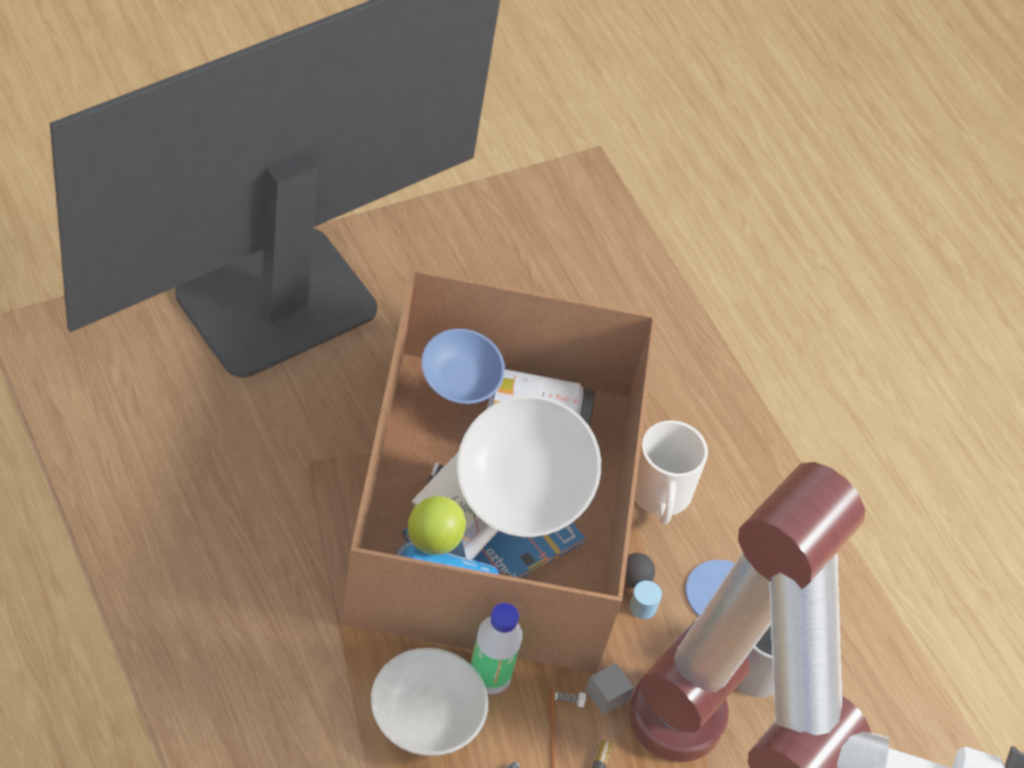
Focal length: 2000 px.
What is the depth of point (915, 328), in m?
3.853
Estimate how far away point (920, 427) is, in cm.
371.7
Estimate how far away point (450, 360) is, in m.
2.441
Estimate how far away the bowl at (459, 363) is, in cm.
244.4
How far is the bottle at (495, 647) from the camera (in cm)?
218.6
